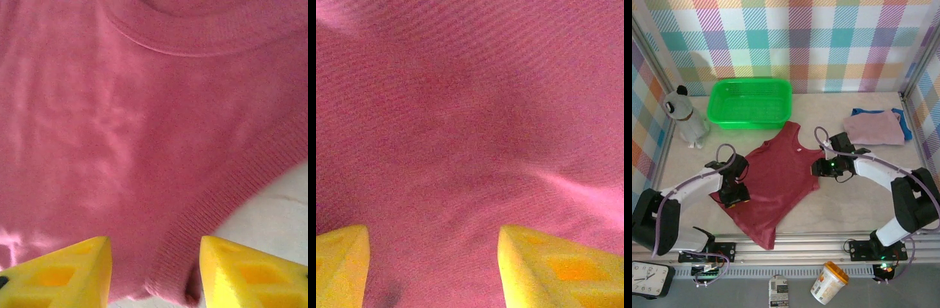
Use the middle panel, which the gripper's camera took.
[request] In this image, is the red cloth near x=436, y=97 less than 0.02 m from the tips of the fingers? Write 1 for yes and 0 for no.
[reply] 0
